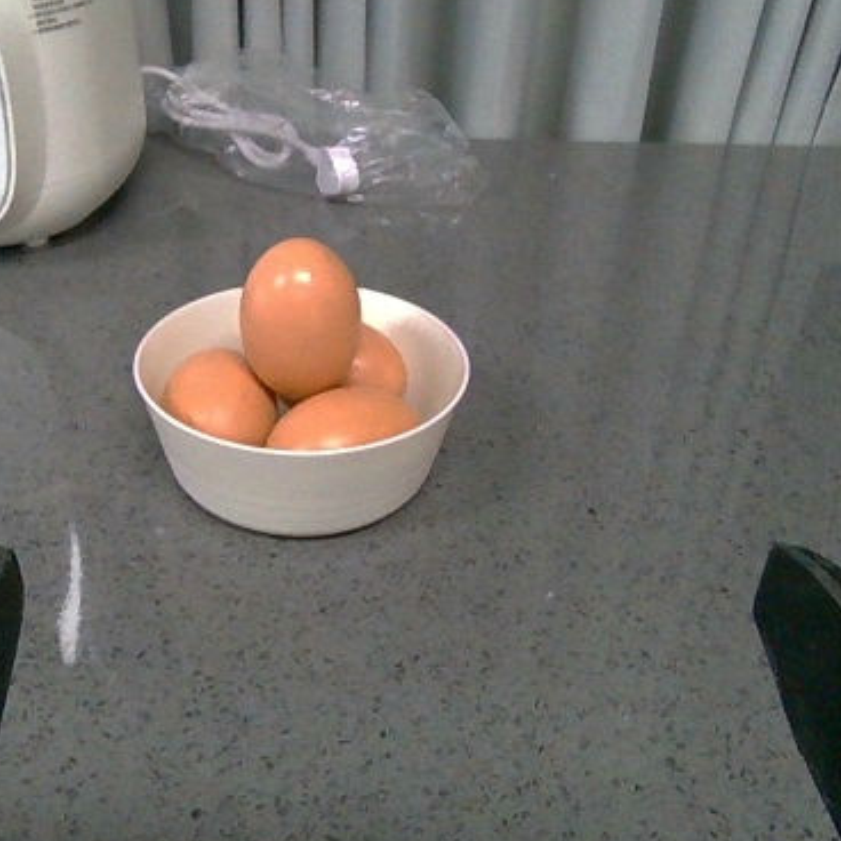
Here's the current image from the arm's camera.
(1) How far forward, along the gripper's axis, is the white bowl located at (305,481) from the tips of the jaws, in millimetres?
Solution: 149 mm.
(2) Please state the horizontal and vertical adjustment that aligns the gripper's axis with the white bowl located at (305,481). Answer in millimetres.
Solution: Left 5 mm, down 101 mm.
